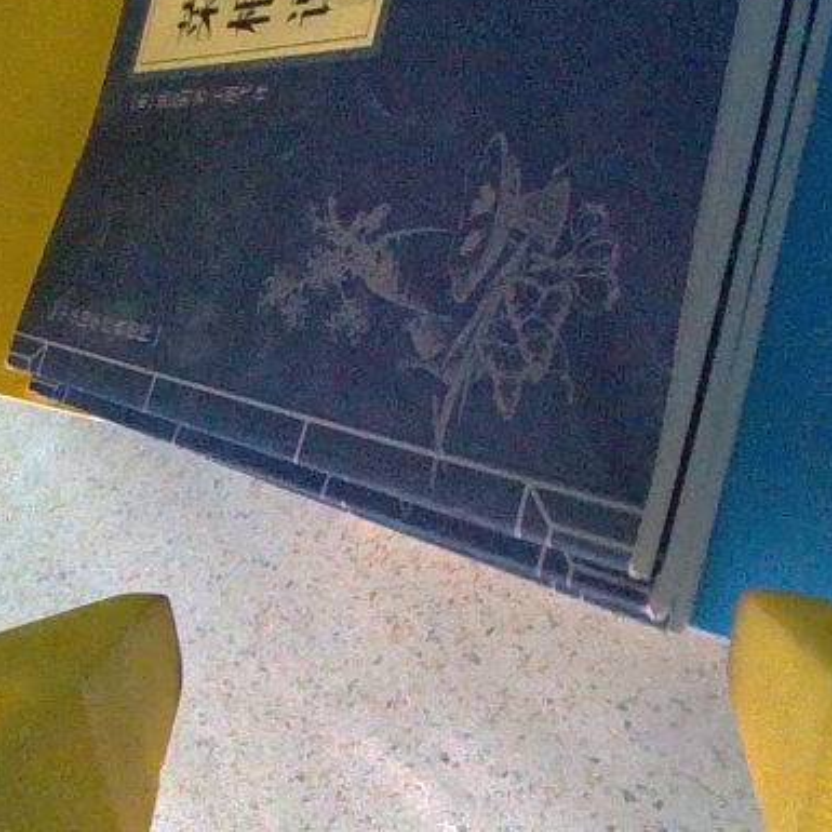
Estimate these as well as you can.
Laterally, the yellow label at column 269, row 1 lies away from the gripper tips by forty-one millimetres to the left.
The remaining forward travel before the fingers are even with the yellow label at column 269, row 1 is one hundred thirty-eight millimetres.
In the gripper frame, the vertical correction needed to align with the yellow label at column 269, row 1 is fifty-three millimetres up.
